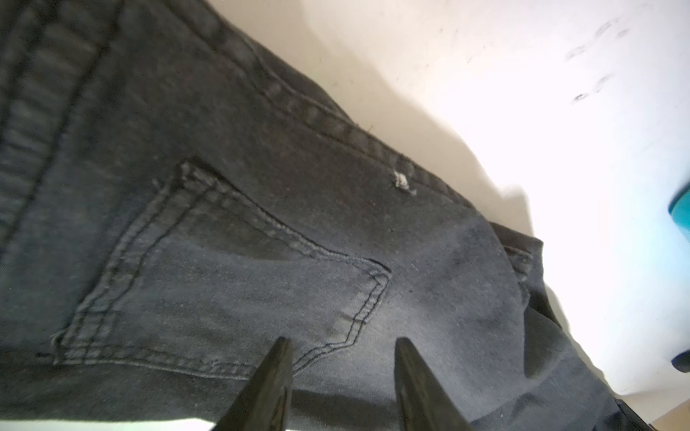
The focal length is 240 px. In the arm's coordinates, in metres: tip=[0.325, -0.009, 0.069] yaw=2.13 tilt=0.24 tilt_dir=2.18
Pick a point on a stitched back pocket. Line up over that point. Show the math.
Stitched back pocket: pixel (224, 298)
Going straight down, the gripper lands at: (322, 278)
Offset right in the picture ≈ -0.052 m
Offset up in the picture ≈ -0.005 m
Picture right, in the arm's axes = (cos(yaw), sin(yaw)) = (cos(2.13), sin(2.13)) = (-0.531, 0.848)
Picture up, in the arm's axes = (-sin(yaw), cos(yaw)) = (-0.848, -0.531)
Move = offset right · picture right + offset up · picture up = -0.052 · (-0.531, 0.848) + (-0.005) · (-0.848, -0.531) = (0.032, -0.041) m
Target = tip + move = (0.325, -0.009) + (0.032, -0.041) = (0.357, -0.050) m
Length of the move = √(0.032² + (-0.041)²) = 0.052 m
Lined up before moving (within 0.02 m)? 0.052 ≥ 0.02, so no
